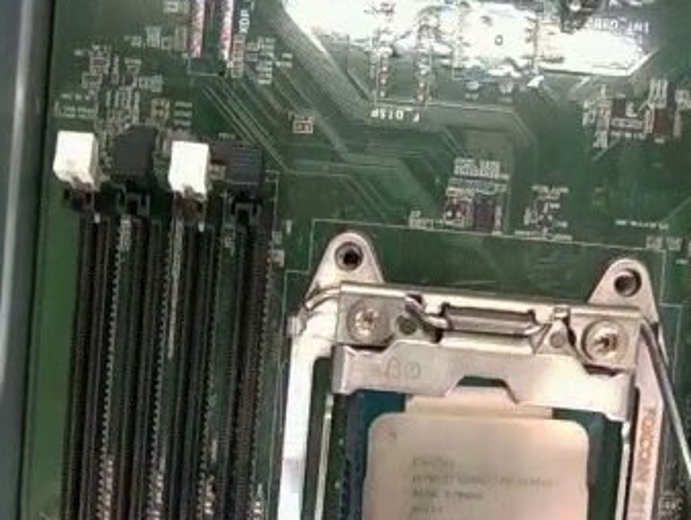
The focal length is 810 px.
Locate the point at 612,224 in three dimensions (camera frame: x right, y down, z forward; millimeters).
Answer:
(54, -7, 162)

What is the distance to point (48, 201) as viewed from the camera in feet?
0.54

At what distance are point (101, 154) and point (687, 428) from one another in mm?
129

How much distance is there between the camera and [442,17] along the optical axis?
0.17 m

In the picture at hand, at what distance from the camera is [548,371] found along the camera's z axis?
15.3 centimetres

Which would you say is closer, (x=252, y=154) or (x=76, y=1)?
(x=252, y=154)

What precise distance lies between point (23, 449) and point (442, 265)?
93mm

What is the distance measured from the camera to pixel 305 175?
0.17m

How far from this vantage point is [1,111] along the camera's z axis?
6.14 inches

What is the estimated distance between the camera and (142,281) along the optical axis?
16.3 cm

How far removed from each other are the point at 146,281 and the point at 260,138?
3.6 centimetres

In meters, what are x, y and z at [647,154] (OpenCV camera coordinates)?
(0.060, -0.021, 0.163)

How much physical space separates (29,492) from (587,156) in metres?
0.13

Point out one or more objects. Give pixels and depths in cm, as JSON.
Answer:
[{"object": "cpu cover", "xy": [297, 508], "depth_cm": 15.8}]

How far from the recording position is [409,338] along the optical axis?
0.16 meters

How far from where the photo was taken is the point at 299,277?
164mm
